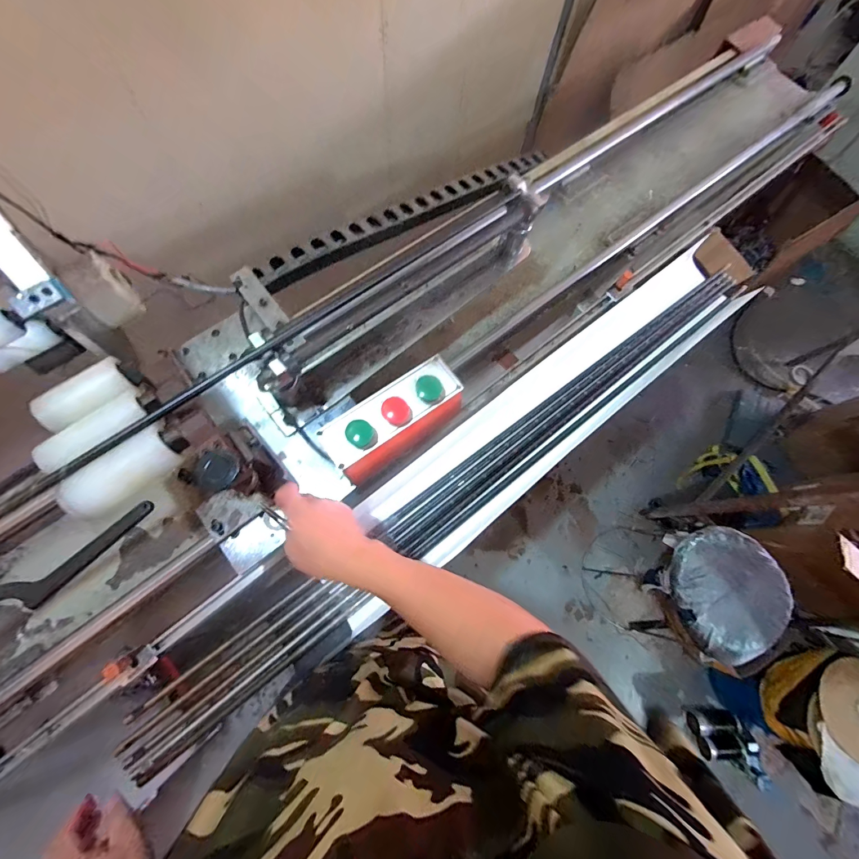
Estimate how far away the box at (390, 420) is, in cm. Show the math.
Edge pixels: (332, 462), (456, 376)
Real size ≈ 23.4 cm
Size in the image = sqrt((456 - 332)^2 + (462 - 376)^2) = 151 px
Focal length ≈ 380 px
Distance = focal length * real size / size in the image = 380 * 23.4 / 151 = 58.9 cm
